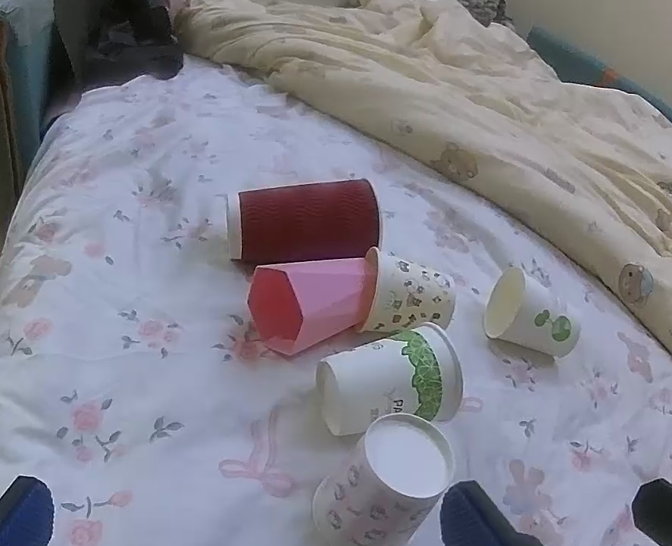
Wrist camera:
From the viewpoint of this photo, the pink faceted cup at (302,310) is 12 inches away.
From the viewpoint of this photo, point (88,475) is 9 inches away.
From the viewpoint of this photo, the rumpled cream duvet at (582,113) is 35 inches away.
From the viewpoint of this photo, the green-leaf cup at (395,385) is 11 inches away.
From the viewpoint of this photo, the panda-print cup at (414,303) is 14 inches away.
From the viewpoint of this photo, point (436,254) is 20 inches away.
